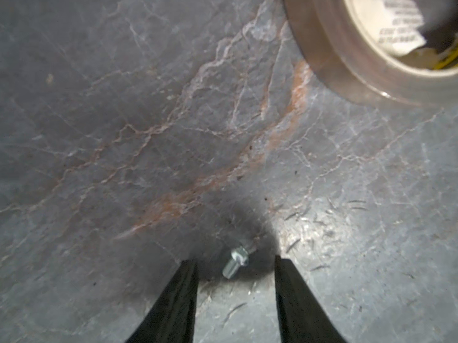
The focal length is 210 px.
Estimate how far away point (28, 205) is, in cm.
8.5
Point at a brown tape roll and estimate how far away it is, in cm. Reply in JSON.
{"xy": [369, 78], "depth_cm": 7.2}
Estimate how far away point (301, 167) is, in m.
0.094
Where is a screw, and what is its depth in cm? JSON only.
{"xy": [239, 255], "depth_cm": 9.7}
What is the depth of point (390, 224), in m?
0.103
